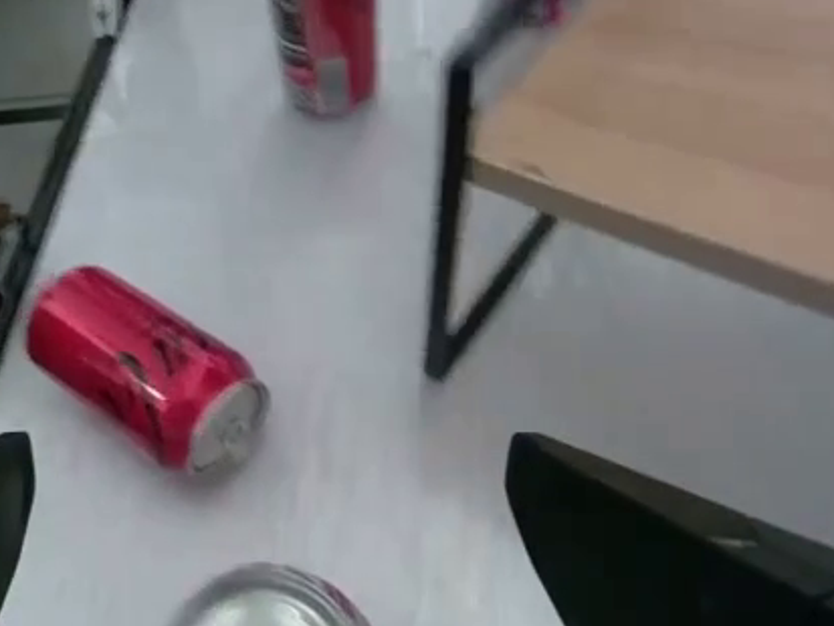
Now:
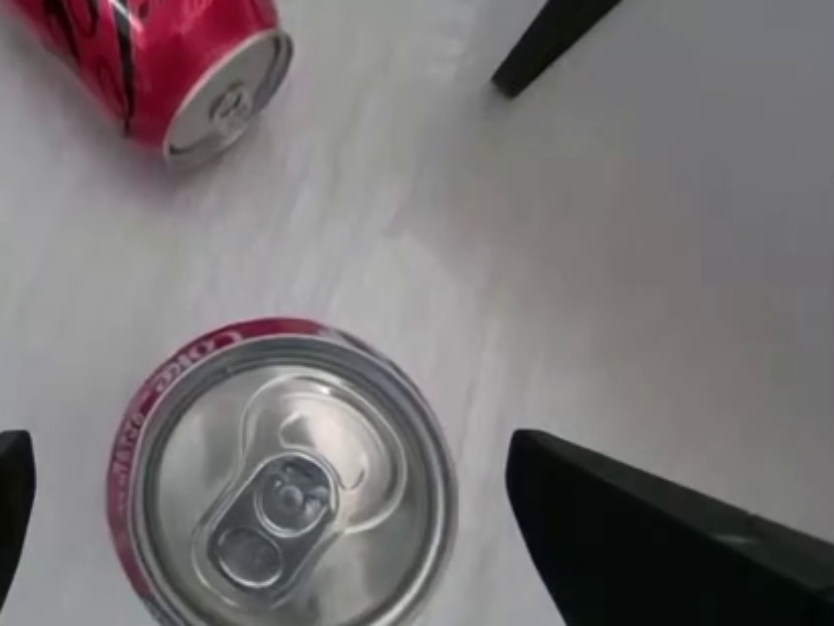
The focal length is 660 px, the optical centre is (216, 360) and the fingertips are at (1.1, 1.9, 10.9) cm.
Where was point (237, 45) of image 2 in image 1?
[225, 396]
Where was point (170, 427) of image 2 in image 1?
out of view
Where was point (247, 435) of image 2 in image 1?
out of view
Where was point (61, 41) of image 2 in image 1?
[114, 415]
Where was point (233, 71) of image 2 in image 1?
[228, 412]
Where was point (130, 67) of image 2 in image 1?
[157, 423]
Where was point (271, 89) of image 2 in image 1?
[262, 417]
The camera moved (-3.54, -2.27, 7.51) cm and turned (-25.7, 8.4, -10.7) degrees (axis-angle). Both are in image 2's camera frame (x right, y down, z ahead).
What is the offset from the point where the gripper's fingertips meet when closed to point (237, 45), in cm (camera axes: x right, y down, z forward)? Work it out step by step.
Match in image 1: (225, 396)
Lens distortion: small
With the camera's turn undone = (225, 396) rotated by (25.7, -8.4, 10.7) degrees = (146, 77)
Shift in x = 146 - 237 = -91 px
Pixels from centre = 146 - 216 = -70 px
Depth = (focal length × move right - pixels from centre × move ahead) / shift = (660 × (-3.54) - (-70) × 7.51) / (-91) = (-2336.4 - (-525.7)) / (-91) = -1810.7 / (-91) = 19.9 cm
Right of the camera = (x - centre x) × depth / focal length = (237 - 216) × 19.9 / 660 = 0.6 cm
Down from the camera = (y - centre y) × depth / focal length = (45 - 360) × 19.9 / 660 = -9.5 cm
From the fingertips = (right, down, depth) - fingertips = (0.6, -9.5, 19.9) - (1.1, 1.9, 10.9) = (-0.5, -11.4, 9.0) cm
Between the fingers? no
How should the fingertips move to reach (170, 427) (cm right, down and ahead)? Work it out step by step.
Match in image 1: out of view, so can't triangulate
Estimated depth ≈ 11.3 cm
Right of the camera = (x - centre x) × depth / focal length = (170 - 216) × 11.3 / 660 = -0.8 cm
Down from the camera = (y - centre y) × depth / focal length = (427 - 360) × 11.3 / 660 = 1.1 cm
From the fingertips = (right, down, depth) - fingertips = (-0.8, 1.1, 11.3) - (1.1, 1.9, 10.9) = (-1.9, -0.8, 0.4) cm
Between the fingers? maybe
